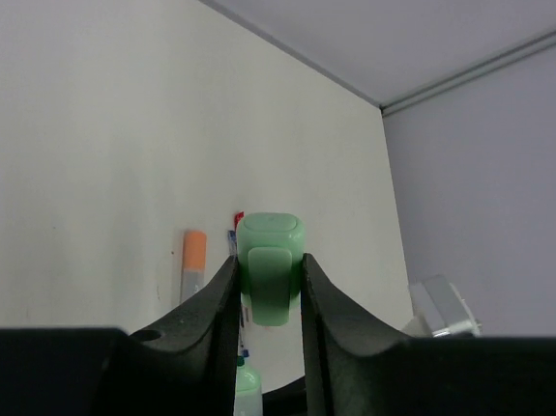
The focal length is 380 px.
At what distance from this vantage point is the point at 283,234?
128mm

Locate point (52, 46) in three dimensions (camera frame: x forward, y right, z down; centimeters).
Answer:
(36.4, -21.8, -15.6)

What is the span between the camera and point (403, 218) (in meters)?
0.897

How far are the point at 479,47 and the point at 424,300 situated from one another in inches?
28.06

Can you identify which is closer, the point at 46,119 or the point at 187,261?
the point at 46,119

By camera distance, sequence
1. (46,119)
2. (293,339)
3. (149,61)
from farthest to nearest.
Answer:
(293,339) > (149,61) > (46,119)

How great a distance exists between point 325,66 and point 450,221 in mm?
424

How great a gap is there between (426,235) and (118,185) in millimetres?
693

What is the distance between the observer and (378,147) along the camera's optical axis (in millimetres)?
839

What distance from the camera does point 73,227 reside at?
0.339 metres

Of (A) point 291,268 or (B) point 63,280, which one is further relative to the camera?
(B) point 63,280

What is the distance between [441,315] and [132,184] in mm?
313

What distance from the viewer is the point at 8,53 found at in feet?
1.093

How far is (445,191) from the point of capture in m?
0.840

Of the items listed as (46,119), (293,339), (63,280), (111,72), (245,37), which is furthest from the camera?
(245,37)

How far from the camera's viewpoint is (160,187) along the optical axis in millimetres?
416

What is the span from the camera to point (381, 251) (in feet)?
2.438

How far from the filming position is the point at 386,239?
0.769 meters

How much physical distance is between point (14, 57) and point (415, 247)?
2.621 feet

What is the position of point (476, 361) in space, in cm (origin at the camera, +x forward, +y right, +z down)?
(3.3, 1.7, 1.3)

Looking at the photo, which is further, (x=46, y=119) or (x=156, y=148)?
(x=156, y=148)

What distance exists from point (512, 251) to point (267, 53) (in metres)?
0.594

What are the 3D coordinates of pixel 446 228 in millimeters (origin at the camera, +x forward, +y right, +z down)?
(829, 368, 45)
